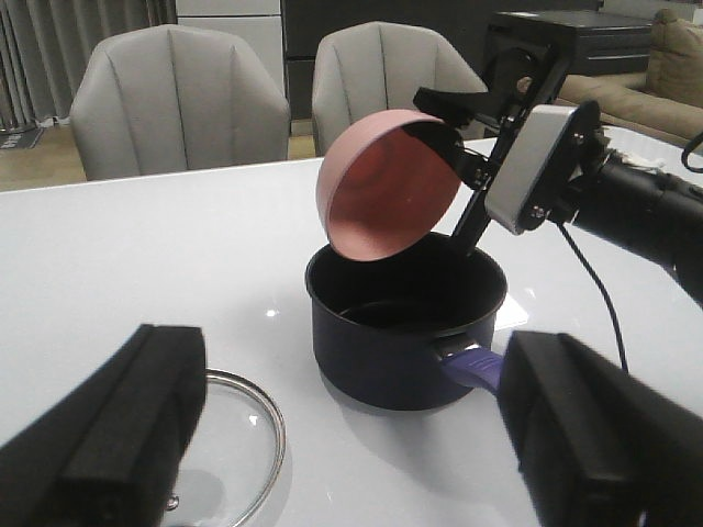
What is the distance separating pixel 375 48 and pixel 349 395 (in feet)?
3.744

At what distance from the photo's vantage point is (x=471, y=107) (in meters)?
0.387

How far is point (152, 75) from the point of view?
1.268 metres

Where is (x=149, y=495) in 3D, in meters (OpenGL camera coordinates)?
(-0.030, -0.037, -0.079)

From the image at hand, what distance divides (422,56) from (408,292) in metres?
1.018

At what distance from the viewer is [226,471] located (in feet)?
1.281

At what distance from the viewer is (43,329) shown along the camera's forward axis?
0.534 m

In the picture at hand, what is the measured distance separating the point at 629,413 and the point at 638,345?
0.491 m

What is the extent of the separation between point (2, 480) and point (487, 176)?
0.349m

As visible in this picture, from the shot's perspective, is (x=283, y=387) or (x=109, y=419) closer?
(x=109, y=419)

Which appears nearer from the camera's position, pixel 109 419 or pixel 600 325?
pixel 109 419

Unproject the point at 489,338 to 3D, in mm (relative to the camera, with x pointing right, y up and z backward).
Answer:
(112, -81, -440)

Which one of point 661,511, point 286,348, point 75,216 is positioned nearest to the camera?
point 661,511

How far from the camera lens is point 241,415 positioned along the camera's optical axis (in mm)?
437

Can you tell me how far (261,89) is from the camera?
127.9 cm

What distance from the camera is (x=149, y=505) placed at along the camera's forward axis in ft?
0.261

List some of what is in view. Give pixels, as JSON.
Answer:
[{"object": "sofa", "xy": [658, 67]}]

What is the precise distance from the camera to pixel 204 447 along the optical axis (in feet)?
1.342
